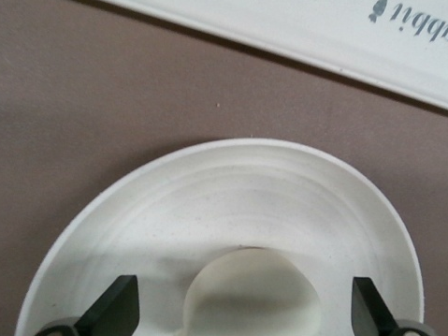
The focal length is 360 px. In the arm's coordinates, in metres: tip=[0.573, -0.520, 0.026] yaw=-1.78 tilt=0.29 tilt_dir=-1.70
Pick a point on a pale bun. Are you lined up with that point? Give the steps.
Pale bun: at (251, 308)
Where the gripper would land: (243, 295)
Error right in the picture ≈ 0.002 m
Error up in the picture ≈ -0.006 m
Picture right, in the arm's axes = (cos(yaw), sin(yaw)) = (cos(-1.78), sin(-1.78)) = (-0.208, -0.978)
Picture up, in the arm's axes = (-sin(yaw), cos(yaw)) = (0.978, -0.208)
Move = error right × picture right + error up × picture up = 0.002 × (-0.208, -0.978) + (-0.006) × (0.978, -0.208) = (-0.006, -0.001) m
Goal = tip + move = (0.573, -0.520) + (-0.006, -0.001) = (0.567, -0.521) m
Distance to move = √((-0.006)² + (-0.001)²) = 0.006 m
Lined up (within 0.02 m)? 0.006 < 0.02, so yes
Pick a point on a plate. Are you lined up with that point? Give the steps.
Plate: at (247, 186)
Where the gripper would land: (243, 295)
Error right in the picture ≈ 0.007 m
Error up in the picture ≈ 0.049 m
Picture right, in the arm's axes = (cos(yaw), sin(yaw)) = (cos(-1.78), sin(-1.78)) = (-0.208, -0.978)
Picture up, in the arm's axes = (-sin(yaw), cos(yaw)) = (0.978, -0.208)
Move = error right × picture right + error up × picture up = 0.007 × (-0.208, -0.978) + 0.049 × (0.978, -0.208) = (0.046, -0.017) m
Goal = tip + move = (0.573, -0.520) + (0.046, -0.017) = (0.619, -0.537) m
Distance to move = √(0.046² + (-0.017)²) = 0.049 m
Lined up (within 0.02 m)? 0.049 ≥ 0.02, so no
